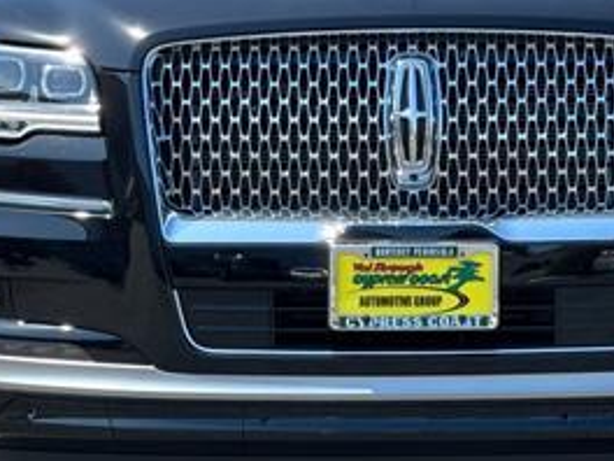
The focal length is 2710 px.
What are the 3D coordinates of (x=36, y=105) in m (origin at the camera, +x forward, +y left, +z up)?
(5.45, 0.54, 0.25)

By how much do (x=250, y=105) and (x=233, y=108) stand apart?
0.03m

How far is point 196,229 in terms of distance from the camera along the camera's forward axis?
17.5ft

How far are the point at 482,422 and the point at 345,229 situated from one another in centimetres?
46

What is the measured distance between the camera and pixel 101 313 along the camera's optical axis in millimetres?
5340

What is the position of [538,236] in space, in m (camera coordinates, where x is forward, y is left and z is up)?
(5.27, -0.45, -0.01)

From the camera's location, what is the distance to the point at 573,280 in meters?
5.27

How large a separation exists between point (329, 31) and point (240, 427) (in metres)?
0.80

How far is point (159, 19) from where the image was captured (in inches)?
213

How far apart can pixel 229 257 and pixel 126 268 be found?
21cm

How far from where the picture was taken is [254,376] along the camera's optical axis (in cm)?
529

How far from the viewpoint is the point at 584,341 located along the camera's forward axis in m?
5.30

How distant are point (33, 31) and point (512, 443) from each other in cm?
128

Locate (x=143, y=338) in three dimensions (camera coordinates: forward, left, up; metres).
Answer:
(5.33, 0.32, -0.21)

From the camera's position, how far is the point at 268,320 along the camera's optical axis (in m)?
5.28

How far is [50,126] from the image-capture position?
5.41 meters

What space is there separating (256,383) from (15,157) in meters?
0.67

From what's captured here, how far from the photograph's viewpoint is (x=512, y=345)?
5.28 metres
